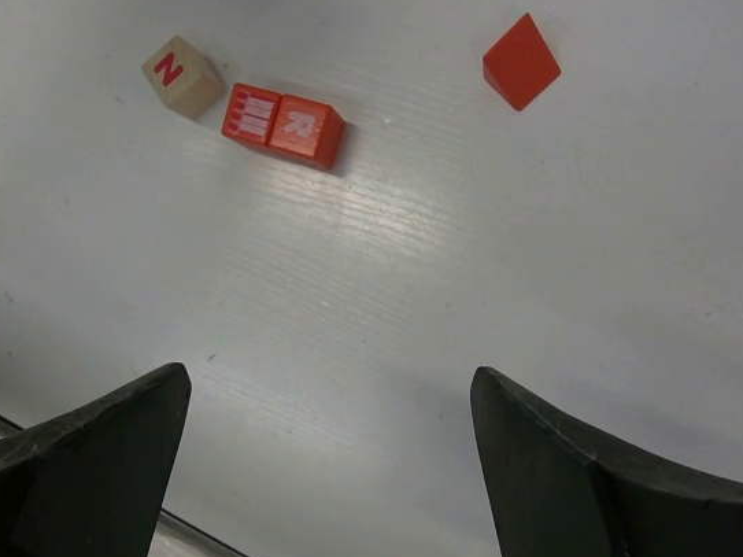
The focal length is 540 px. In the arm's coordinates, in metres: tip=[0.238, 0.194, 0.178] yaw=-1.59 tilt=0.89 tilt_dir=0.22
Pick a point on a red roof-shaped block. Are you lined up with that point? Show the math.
Red roof-shaped block: pixel (521, 61)
Where the gripper would land if lowered vertically: (420, 338)
Offset right in the image ≈ 0.053 m
Offset up in the image ≈ 0.142 m
Image right, in the arm's axes = (cos(yaw), sin(yaw)) = (cos(-1.59), sin(-1.59)) = (-0.019, -1.000)
Image up, in the arm's axes = (-sin(yaw), cos(yaw)) = (1.000, -0.019)
Move = offset right · image right + offset up · image up = 0.053 · (-0.019, -1.000) + 0.142 · (1.000, -0.019) = (0.141, -0.056) m
Target = tip + move = (0.238, 0.194) + (0.141, -0.056) = (0.379, 0.138) m
Length of the move = √(0.141² + (-0.056)²) = 0.152 m
Lined up (within 0.02 m)? 0.152 ≥ 0.02, so no
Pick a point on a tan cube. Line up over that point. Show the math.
Tan cube: pixel (183, 77)
Where the gripper would land if lowered vertically: (420, 338)
Offset right in the image ≈ -0.130 m
Offset up in the image ≈ 0.148 m
Image right, in the arm's axes = (cos(yaw), sin(yaw)) = (cos(-1.59), sin(-1.59)) = (-0.019, -1.000)
Image up, in the arm's axes = (-sin(yaw), cos(yaw)) = (1.000, -0.019)
Move = offset right · image right + offset up · image up = -0.130 · (-0.019, -1.000) + 0.148 · (1.000, -0.019) = (0.150, 0.127) m
Target = tip + move = (0.238, 0.194) + (0.150, 0.127) = (0.388, 0.321) m
Length of the move = √(0.150² + 0.127²) = 0.197 m
Lined up before the move (within 0.02 m)? 0.197 ≥ 0.02, so no
